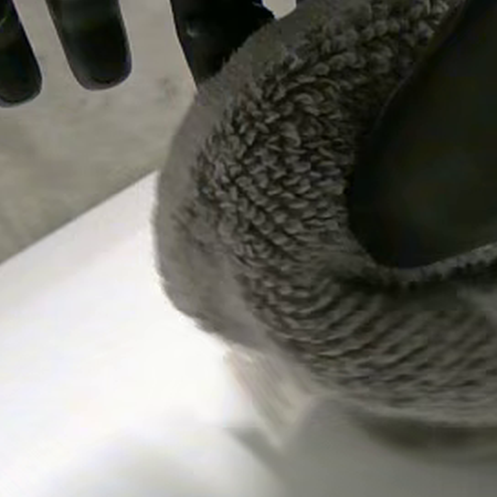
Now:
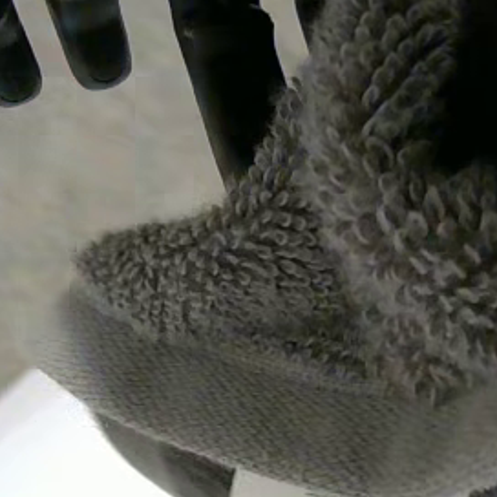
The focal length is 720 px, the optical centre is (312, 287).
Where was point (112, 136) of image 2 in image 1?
out of view
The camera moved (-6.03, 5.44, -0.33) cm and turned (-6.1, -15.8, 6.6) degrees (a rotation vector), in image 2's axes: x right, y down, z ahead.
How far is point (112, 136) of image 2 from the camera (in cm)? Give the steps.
Same point in image 1: out of view, so can't triangulate
Estimated depth ≈ 68.3 cm
